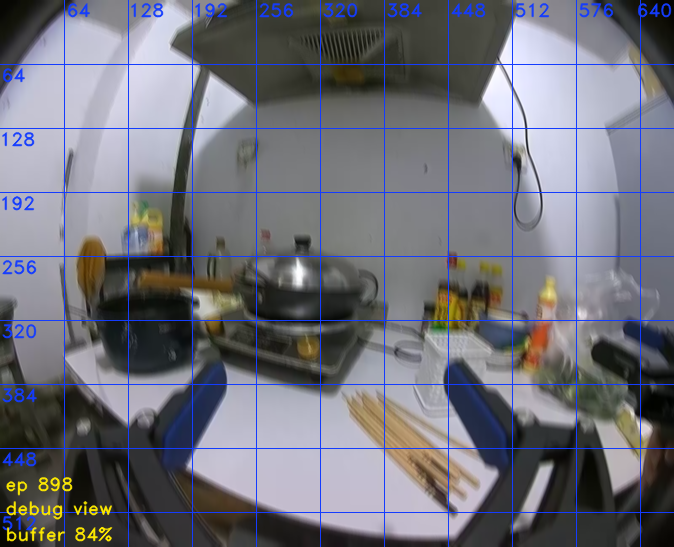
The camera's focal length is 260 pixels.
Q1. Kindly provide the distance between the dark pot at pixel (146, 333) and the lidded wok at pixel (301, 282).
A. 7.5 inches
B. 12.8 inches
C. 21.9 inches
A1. B.

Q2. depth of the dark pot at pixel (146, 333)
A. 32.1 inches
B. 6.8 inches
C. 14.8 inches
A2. C.

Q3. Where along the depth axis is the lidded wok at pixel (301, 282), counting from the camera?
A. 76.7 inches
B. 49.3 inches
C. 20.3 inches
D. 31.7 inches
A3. C.

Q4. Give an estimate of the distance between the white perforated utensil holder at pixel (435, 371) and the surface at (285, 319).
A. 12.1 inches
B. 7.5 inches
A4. A.

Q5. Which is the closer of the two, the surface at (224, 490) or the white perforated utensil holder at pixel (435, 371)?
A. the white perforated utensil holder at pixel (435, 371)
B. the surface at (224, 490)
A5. B.

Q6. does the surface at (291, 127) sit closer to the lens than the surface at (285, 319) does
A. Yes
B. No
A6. B.

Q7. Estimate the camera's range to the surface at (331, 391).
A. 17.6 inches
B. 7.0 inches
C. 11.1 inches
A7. A.

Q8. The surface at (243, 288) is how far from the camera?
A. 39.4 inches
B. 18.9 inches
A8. B.

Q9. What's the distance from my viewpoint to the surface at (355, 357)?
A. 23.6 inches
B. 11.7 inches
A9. A.

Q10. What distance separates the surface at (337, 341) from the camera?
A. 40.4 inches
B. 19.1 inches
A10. B.

